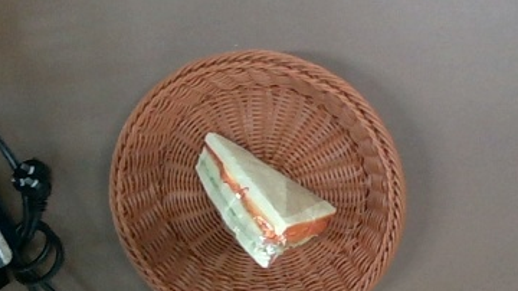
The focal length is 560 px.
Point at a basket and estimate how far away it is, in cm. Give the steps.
Position in the image: (276, 104)
Endpoints: (110, 192), (405, 192)
Size in pixels = 405 - 110 = 295 px
Physical size ~ 28.9 cm
Depth = focal length * physical size / size in pixels = 560 * 28.9 / 295 = 54.9 cm
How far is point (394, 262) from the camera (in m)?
0.615
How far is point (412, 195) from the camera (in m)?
0.597
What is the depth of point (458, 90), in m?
0.570
